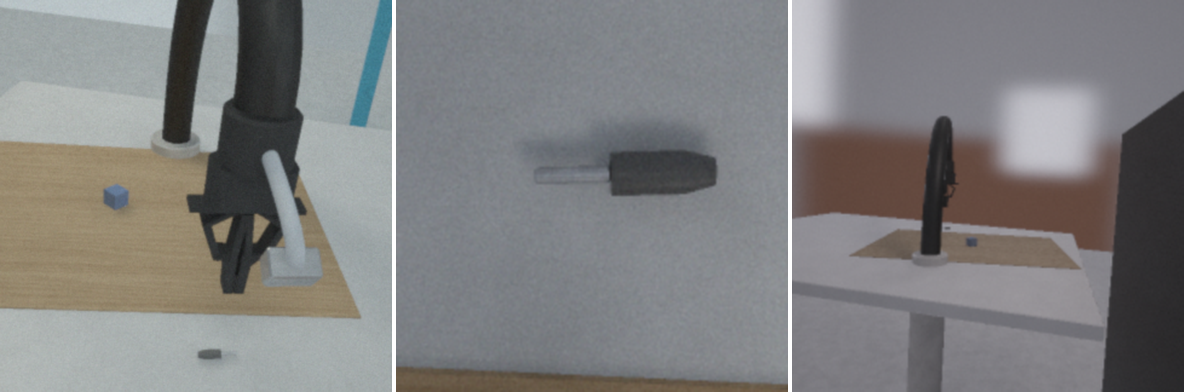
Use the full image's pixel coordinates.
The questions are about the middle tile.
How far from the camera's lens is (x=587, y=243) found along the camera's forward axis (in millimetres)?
222

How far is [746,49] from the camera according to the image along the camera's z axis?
20.0cm

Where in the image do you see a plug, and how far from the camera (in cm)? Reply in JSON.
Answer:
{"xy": [639, 173], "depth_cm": 20.2}

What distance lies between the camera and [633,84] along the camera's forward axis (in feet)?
0.663

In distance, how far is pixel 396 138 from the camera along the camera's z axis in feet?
0.675

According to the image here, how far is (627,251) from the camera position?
0.223 m
